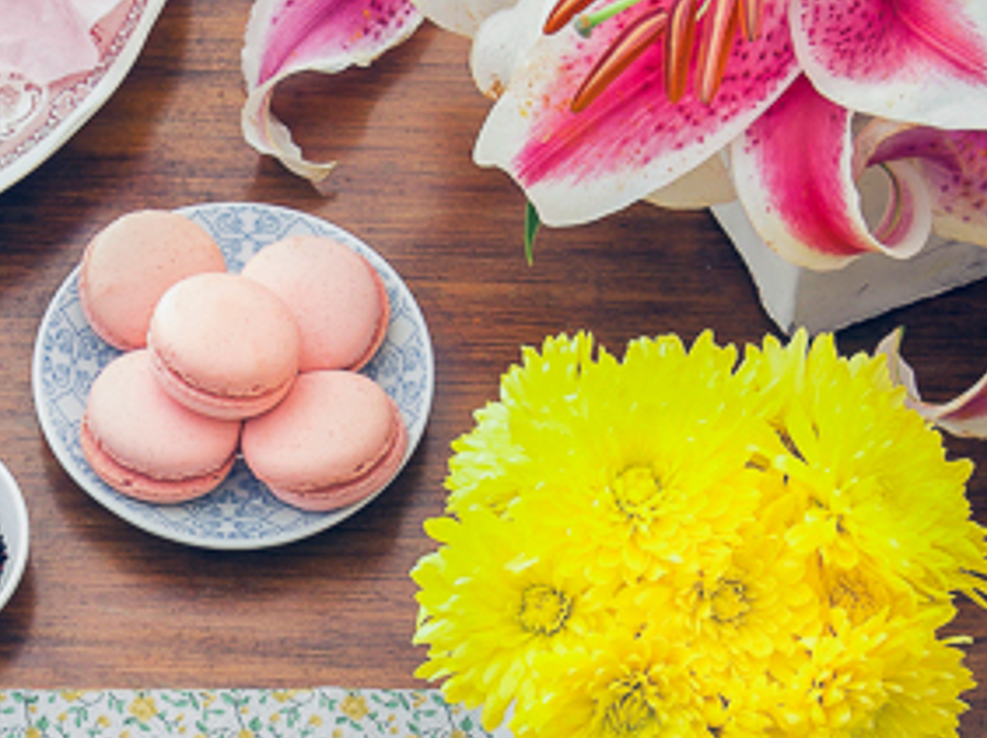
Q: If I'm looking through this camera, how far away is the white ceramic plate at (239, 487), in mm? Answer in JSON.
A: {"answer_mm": 655}
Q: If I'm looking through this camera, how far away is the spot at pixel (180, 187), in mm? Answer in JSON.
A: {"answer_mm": 700}
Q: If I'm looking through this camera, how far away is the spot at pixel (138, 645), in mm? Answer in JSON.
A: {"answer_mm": 653}
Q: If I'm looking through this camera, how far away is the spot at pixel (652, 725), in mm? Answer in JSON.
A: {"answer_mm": 543}
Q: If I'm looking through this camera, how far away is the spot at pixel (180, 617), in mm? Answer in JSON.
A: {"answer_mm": 655}
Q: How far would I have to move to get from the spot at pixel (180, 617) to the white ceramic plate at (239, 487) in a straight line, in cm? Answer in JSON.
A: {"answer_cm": 3.8}
